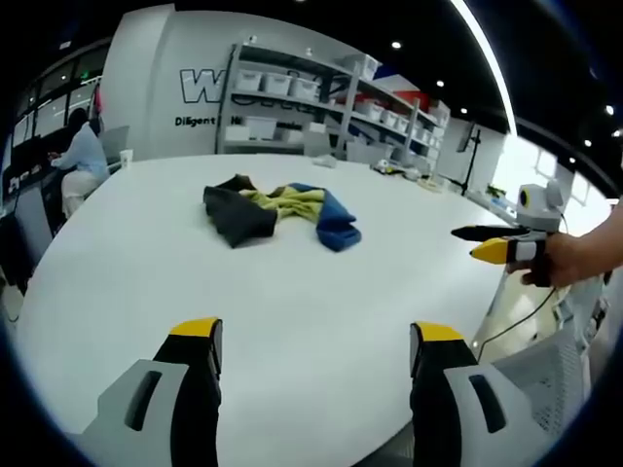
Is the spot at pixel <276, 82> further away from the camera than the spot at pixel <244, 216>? Yes
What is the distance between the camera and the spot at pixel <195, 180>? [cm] Around 56.6 cm
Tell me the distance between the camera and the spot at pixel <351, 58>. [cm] Around 225.1 cm
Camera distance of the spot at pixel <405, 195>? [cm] Around 89.9 cm
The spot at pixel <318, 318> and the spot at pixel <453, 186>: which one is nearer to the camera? The spot at pixel <318, 318>
